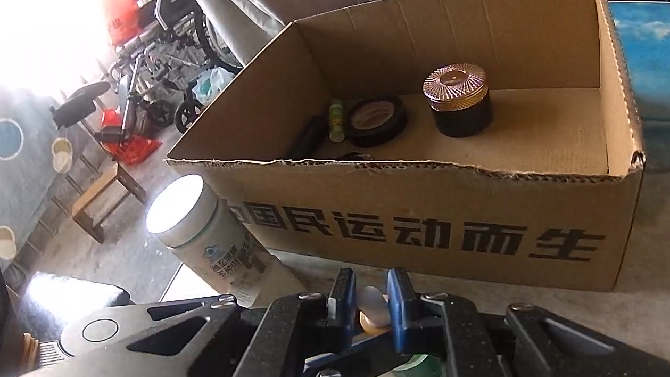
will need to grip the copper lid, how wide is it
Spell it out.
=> Two inches.
